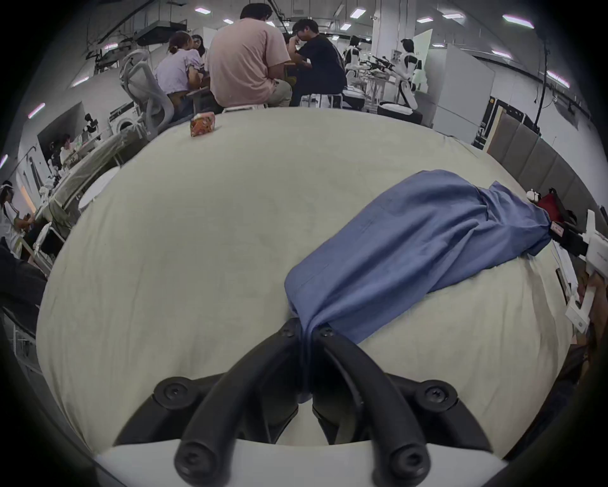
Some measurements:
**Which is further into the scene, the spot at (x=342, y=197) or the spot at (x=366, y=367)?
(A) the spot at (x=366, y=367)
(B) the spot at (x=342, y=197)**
B

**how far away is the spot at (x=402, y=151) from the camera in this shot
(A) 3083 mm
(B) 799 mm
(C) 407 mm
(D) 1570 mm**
C

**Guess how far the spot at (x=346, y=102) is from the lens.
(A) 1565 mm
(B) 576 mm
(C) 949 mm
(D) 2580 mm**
D

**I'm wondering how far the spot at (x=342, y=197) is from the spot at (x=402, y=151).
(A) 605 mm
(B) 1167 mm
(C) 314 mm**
C

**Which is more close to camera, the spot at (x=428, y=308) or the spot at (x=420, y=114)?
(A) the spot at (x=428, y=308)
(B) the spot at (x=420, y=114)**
A

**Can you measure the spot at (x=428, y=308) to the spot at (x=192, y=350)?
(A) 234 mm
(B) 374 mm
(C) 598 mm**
A

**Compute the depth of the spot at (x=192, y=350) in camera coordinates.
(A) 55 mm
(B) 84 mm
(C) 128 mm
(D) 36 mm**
C

